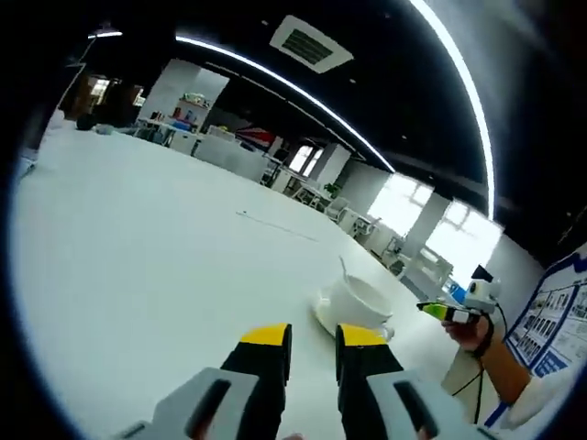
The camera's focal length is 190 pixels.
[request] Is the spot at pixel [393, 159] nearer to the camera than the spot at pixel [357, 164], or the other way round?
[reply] The spot at pixel [393, 159]
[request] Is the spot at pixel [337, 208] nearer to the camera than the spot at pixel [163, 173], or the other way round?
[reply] The spot at pixel [163, 173]
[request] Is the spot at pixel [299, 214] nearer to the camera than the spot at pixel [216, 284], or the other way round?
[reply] The spot at pixel [216, 284]
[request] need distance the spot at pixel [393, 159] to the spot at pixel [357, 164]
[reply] 2.17 meters
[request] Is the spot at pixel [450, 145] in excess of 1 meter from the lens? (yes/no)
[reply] Yes
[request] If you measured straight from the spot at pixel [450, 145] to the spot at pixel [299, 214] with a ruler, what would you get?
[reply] 3.05 meters
